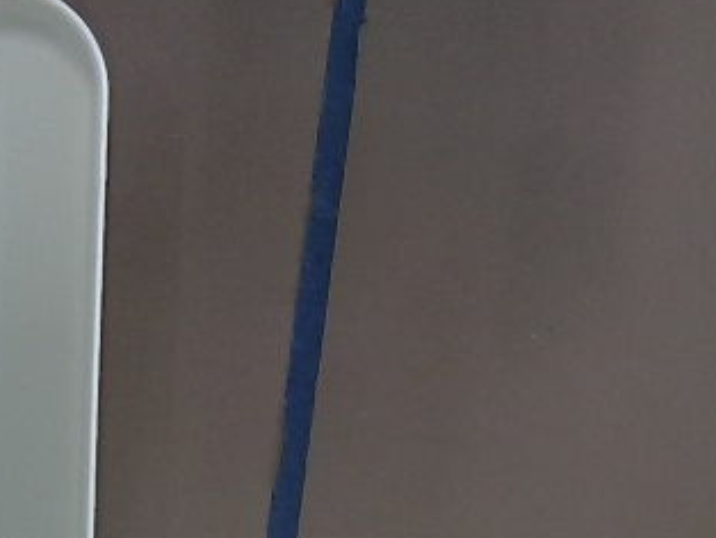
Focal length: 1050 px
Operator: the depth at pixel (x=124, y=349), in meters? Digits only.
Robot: 0.340
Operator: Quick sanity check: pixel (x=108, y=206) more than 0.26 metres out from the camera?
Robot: yes
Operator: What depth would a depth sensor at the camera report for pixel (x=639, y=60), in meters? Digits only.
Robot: 0.362
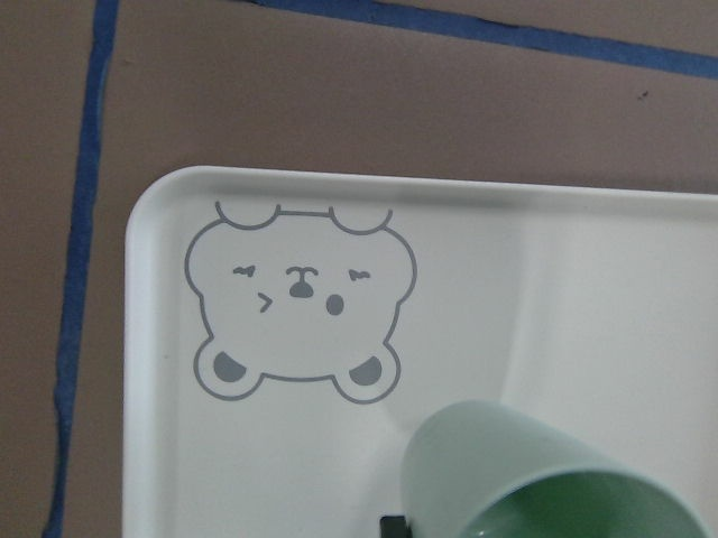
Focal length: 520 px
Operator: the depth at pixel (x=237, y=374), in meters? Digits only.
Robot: 0.235
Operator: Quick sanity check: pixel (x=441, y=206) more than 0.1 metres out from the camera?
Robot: yes
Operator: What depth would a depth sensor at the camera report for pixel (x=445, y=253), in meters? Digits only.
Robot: 0.237
